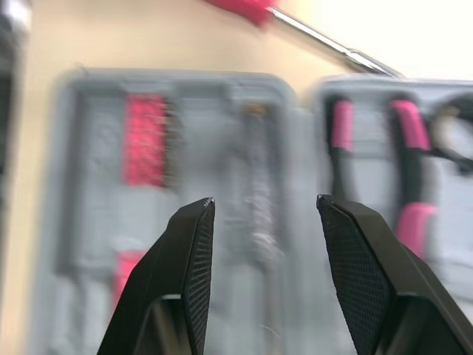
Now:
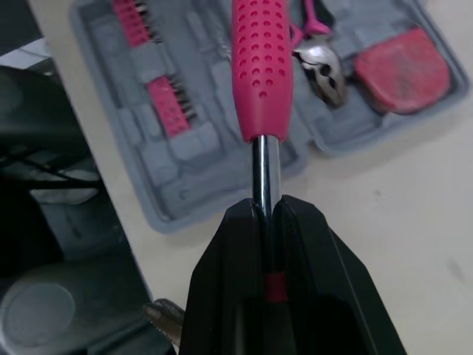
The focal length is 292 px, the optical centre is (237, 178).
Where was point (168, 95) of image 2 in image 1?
hidden
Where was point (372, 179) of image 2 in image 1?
out of view
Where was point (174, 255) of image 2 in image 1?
out of view
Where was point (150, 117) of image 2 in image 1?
[99, 318]
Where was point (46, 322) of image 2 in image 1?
out of view
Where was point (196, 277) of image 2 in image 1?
on the gripper
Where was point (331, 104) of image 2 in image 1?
out of view
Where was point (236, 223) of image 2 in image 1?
on the gripper
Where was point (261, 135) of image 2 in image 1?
moved
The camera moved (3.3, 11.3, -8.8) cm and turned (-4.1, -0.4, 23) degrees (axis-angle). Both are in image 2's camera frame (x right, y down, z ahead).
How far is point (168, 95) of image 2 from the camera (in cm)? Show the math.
Same point in image 1: hidden, so can't triangulate
Depth ≈ 21.5 cm
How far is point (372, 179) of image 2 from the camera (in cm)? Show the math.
Same point in image 1: out of view, so can't triangulate
Depth ≈ 21.3 cm
